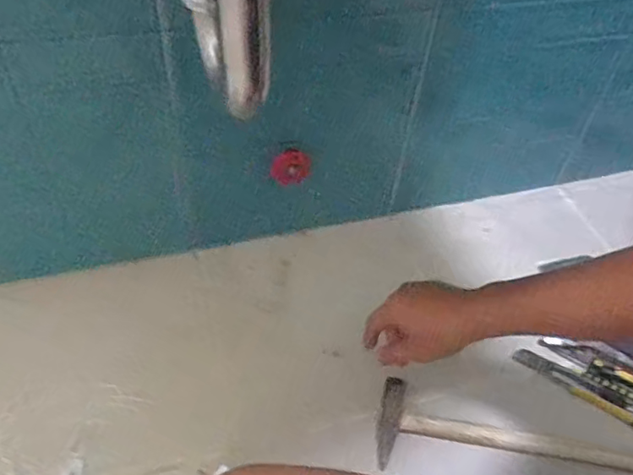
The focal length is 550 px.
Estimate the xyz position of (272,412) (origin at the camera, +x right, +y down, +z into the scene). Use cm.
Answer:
(-5.2, 20.9, 65.7)

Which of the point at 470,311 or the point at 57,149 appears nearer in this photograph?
the point at 470,311

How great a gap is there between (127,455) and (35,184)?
1.112 feet

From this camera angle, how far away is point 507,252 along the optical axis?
0.890 m

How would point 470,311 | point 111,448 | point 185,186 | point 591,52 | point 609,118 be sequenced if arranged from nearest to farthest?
point 470,311, point 111,448, point 185,186, point 591,52, point 609,118

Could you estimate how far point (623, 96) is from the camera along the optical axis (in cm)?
89.5

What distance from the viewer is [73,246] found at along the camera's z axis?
2.438ft

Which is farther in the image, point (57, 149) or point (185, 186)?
point (185, 186)

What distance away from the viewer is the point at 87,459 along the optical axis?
0.597 m

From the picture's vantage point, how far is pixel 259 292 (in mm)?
771

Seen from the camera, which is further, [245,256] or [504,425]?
[245,256]

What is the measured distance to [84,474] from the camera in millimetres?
586

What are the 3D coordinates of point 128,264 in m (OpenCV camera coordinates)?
(-0.260, 0.038, 0.765)

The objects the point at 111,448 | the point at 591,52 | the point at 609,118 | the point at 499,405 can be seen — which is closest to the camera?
the point at 111,448

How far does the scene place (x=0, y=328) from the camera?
70.2cm

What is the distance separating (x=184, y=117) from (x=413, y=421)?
1.444 ft

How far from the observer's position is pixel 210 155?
70.3 cm

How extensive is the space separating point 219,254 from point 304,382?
0.231m

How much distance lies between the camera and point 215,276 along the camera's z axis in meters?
0.771

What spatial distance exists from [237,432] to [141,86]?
406 mm

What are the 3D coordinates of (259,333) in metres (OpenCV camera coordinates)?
(-0.074, 0.125, 0.722)

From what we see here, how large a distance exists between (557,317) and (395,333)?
16.3 cm

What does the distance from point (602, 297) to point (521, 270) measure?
0.448 meters
